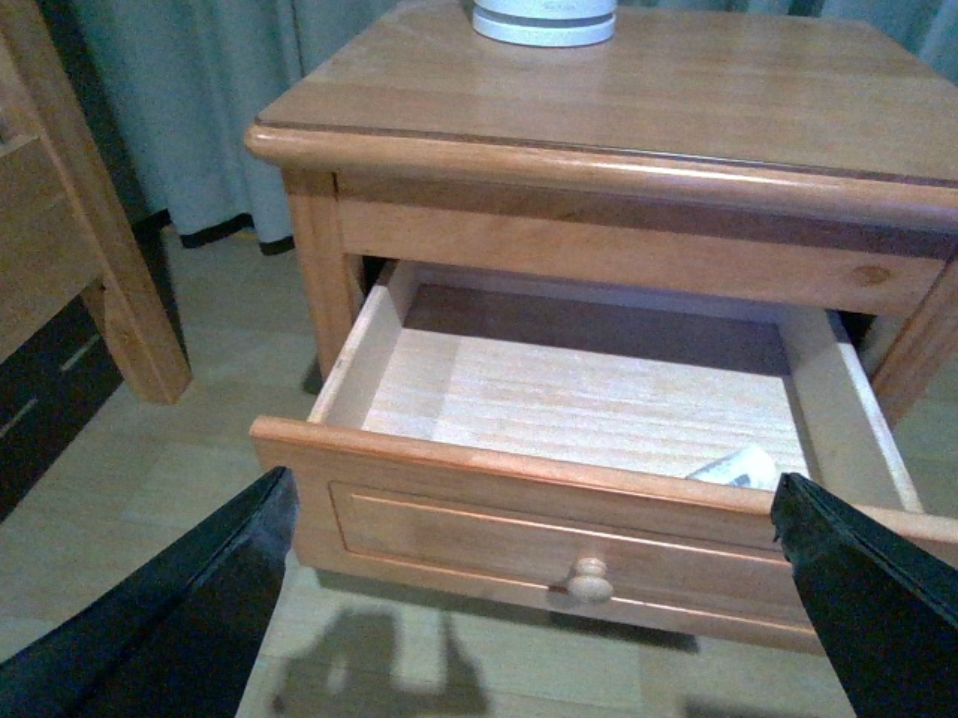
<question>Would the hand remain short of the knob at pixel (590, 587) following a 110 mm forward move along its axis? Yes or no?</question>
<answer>Yes</answer>
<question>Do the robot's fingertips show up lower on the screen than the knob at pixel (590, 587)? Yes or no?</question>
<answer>No</answer>
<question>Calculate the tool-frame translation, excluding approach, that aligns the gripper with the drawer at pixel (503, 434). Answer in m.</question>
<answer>0.011 m to the right, 0.209 m down</answer>
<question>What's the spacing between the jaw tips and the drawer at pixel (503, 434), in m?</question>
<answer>0.367 m</answer>
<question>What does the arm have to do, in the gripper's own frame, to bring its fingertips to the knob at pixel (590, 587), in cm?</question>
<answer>5.3 cm to the right, 19.9 cm down, 14.6 cm forward</answer>
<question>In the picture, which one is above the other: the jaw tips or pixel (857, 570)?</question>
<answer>The jaw tips</answer>
